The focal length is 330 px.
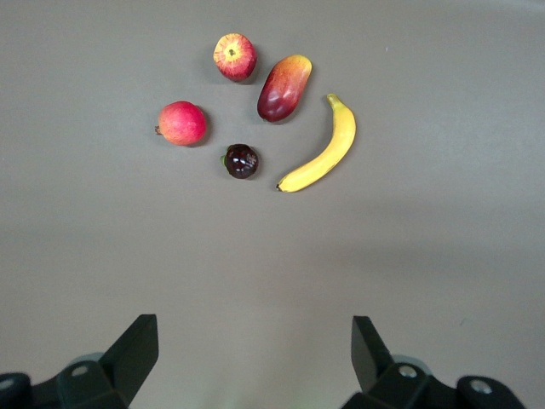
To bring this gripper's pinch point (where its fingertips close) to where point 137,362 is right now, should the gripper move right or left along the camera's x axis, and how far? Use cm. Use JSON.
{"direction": "left", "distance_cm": 4.4}

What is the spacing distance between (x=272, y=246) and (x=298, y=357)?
23.7 cm

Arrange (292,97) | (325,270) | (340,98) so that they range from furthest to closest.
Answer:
(325,270) → (340,98) → (292,97)

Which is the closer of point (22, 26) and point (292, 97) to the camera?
point (292, 97)

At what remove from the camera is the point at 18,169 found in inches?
25.34

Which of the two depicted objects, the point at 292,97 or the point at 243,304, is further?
the point at 243,304

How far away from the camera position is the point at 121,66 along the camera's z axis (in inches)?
23.74

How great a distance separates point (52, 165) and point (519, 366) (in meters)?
0.992

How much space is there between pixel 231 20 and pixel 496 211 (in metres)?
0.589

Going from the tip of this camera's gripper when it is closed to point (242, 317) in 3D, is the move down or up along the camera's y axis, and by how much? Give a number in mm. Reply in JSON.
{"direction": "down", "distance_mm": 157}

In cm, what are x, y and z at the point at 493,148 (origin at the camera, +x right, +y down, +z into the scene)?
(38.9, -10.6, 58.4)

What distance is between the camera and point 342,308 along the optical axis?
2.117 ft

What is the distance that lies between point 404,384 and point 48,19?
0.782 m

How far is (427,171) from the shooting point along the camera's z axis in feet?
1.958

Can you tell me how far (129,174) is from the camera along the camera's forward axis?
63.3cm

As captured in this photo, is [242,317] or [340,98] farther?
[242,317]

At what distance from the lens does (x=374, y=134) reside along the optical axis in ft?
1.950

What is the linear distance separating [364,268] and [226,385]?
37.9 centimetres

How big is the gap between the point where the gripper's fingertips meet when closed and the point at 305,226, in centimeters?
46.8

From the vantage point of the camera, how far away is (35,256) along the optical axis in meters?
0.670

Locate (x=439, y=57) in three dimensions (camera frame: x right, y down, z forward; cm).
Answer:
(28.6, -26.2, 56.8)

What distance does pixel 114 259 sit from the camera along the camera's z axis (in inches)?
26.05

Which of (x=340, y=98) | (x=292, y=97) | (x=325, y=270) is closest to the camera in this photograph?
(x=292, y=97)

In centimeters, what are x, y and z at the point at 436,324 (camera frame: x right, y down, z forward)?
(31.3, 22.5, 63.6)

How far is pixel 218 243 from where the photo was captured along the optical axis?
64.3 centimetres

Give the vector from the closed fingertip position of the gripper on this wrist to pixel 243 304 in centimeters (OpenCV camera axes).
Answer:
(-5.2, 13.0, 49.4)

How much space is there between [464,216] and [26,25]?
2.874 ft
